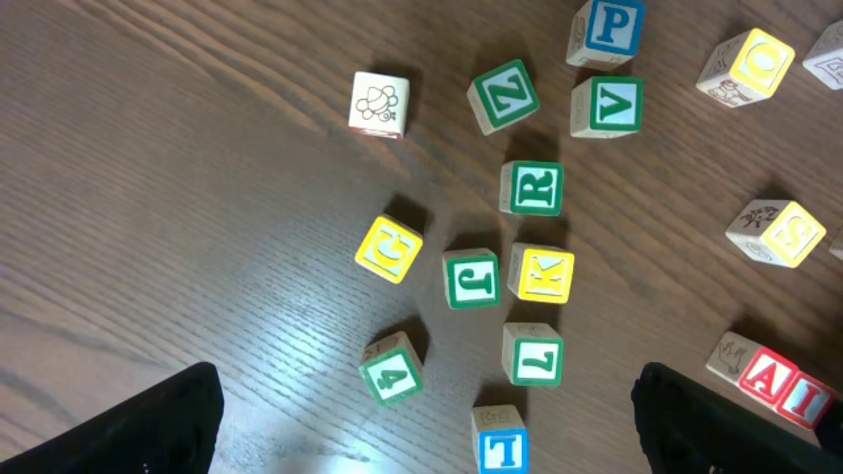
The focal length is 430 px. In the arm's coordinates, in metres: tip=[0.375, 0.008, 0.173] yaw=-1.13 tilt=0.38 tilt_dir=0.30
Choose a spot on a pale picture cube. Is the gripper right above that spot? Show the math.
Pale picture cube: at (777, 232)
Going straight down, the gripper lands at: (407, 275)
Offset right in the image ≈ 0.218 m
Offset up in the image ≈ 0.026 m
Image right, in the arm's axes = (cos(yaw), sin(yaw)) = (cos(-1.13), sin(-1.13)) = (0.427, -0.904)
Image up, in the arm's axes = (-sin(yaw), cos(yaw)) = (0.904, 0.427)
Move = offset right × image right + offset up × image up = 0.218 × (0.427, -0.904) + 0.026 × (0.904, 0.427) = (0.117, -0.186) m
New position = tip + move = (0.375, 0.008) + (0.117, -0.186) = (0.492, -0.178) m
Distance to move = √(0.117² + (-0.186)²) = 0.220 m
Lined up (within 0.02 m)? 0.220 ≥ 0.02, so no
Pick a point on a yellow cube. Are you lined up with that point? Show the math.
Yellow cube: at (390, 245)
Going straight down, the gripper lands at: (407, 275)
Offset right in the image ≈ -0.010 m
Offset up in the image ≈ 0.017 m
Image right, in the arm's axes = (cos(yaw), sin(yaw)) = (cos(-1.13), sin(-1.13)) = (0.427, -0.904)
Image up, in the arm's axes = (-sin(yaw), cos(yaw)) = (0.904, 0.427)
Move = offset right × image right + offset up × image up = -0.010 × (0.427, -0.904) + 0.017 × (0.904, 0.427) = (0.011, 0.016) m
New position = tip + move = (0.375, 0.008) + (0.011, 0.016) = (0.386, 0.024) m
Distance to move = √(0.011² + 0.016²) = 0.019 m
Lined up (within 0.02 m)? 0.019 < 0.02, so yes
